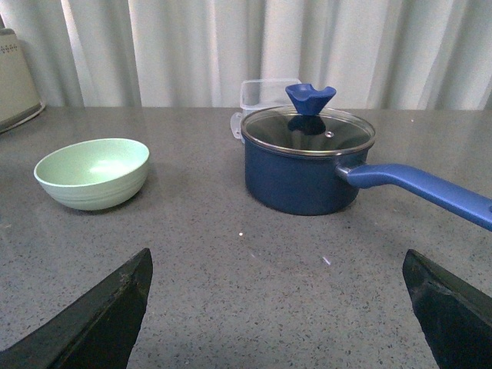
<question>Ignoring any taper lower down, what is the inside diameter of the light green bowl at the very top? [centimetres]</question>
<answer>12.5</answer>
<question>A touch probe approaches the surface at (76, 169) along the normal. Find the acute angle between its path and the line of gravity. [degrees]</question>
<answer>64</answer>
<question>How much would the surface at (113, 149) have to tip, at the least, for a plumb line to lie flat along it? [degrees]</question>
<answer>13</answer>
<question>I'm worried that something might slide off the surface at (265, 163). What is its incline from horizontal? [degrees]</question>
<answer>84</answer>
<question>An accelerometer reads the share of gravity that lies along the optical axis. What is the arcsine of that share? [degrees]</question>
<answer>30</answer>
